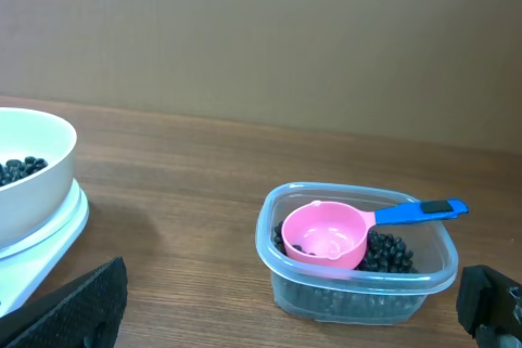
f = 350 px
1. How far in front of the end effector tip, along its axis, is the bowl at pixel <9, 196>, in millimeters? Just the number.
134
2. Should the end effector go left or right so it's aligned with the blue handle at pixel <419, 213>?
right
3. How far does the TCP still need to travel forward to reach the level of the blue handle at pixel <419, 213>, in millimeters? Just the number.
181
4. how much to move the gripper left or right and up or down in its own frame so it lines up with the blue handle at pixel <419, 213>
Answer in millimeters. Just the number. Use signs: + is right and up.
103, -101
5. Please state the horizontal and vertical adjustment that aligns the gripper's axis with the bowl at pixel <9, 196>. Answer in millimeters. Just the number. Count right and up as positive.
-202, -58
